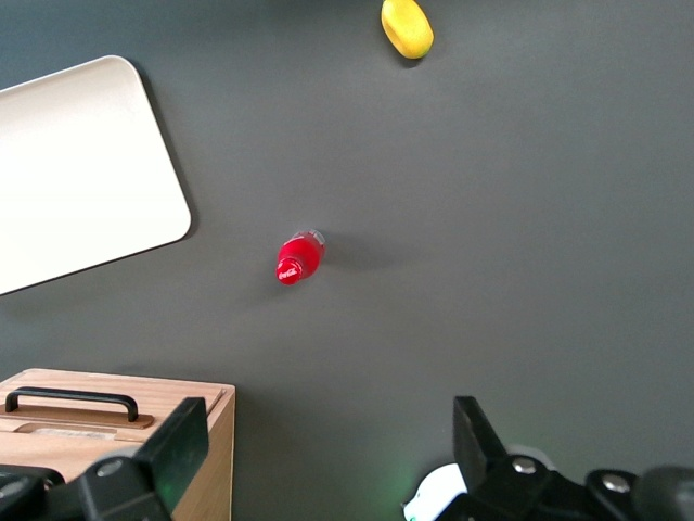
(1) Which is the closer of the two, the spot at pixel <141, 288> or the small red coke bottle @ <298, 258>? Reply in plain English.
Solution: The small red coke bottle @ <298, 258> sits closer.
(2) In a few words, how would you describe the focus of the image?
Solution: Generally clear and sharp
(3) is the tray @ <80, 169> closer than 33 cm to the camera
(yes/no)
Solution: no
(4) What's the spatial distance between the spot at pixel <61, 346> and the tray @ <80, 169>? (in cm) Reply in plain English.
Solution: ~28 cm
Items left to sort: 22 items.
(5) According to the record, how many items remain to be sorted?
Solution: 22 items
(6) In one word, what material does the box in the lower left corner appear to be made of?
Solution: Wood
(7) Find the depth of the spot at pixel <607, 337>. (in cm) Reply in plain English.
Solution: I'd say 66 cm.
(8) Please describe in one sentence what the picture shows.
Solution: A small red bottle, a yellow fruit-shaped object, a white tray and a wooden box with a black handle rest on a dark grey surface, with black gripper parts visible along the lower edge.
